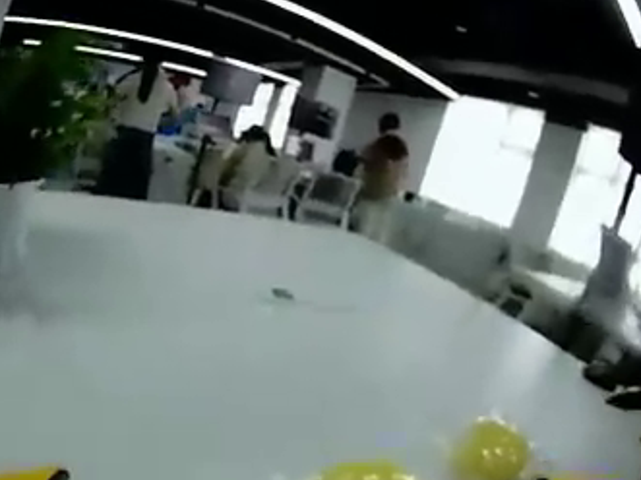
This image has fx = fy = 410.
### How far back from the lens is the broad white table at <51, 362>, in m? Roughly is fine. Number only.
0.31

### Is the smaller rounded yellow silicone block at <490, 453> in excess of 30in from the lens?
Nope.

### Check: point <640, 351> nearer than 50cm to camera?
Nope.

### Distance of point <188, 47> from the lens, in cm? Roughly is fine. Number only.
590

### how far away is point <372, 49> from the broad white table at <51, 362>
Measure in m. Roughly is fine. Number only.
5.02

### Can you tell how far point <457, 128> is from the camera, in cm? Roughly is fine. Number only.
569

